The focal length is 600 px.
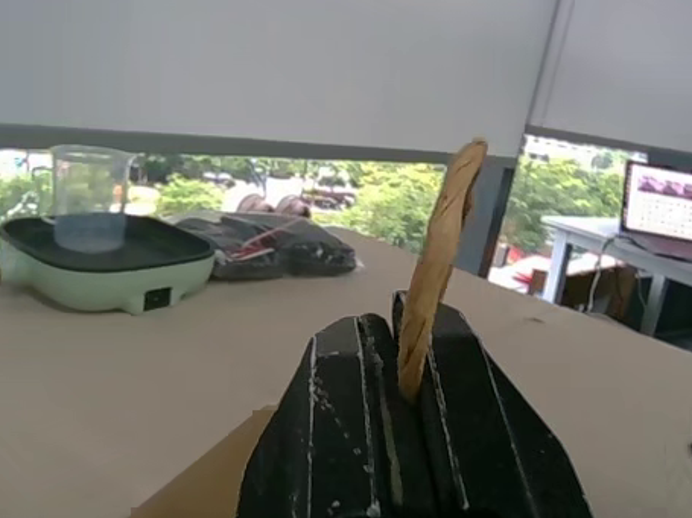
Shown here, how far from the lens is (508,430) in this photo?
0.206 feet

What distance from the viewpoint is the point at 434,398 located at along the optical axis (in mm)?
65

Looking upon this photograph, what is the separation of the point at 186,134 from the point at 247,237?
37.2 centimetres

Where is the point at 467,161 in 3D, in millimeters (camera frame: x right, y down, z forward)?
(15, -12, 77)

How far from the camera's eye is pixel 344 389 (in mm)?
67

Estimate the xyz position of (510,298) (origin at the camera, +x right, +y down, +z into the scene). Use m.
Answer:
(0.205, 0.049, 0.750)

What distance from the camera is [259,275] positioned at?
637 mm

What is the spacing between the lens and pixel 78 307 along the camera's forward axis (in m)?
0.49

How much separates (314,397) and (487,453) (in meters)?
0.02

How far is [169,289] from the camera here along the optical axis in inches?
21.14

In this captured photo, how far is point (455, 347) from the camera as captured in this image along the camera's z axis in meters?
0.07

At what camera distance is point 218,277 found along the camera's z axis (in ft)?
2.06

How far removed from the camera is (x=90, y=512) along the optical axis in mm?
284

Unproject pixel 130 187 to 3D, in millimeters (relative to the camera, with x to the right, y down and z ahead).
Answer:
(-213, -71, 591)

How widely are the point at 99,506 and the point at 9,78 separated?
63.8 centimetres
